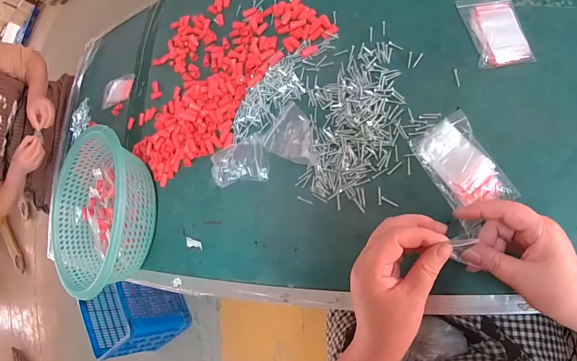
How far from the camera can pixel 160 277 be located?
53.7 cm

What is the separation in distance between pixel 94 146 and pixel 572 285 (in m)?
0.716

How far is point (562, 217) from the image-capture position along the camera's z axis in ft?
0.910

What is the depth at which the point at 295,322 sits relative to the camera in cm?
126.4

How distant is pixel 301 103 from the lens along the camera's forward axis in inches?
17.78

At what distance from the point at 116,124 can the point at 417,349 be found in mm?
679

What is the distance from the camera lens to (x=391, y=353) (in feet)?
0.852

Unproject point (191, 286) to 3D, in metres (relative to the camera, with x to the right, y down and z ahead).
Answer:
(-0.145, 0.147, 0.502)

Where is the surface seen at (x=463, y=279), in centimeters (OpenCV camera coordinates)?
(16.4, 9.5, 31.2)

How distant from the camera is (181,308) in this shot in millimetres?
1549

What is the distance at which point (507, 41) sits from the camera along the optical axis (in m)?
0.320

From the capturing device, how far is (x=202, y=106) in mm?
531

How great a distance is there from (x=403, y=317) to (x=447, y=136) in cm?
18.9

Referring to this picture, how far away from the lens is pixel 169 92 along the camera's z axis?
619 millimetres

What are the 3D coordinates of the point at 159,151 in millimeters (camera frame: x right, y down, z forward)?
(-210, -48, 566)

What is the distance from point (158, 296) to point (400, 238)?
155.0 centimetres
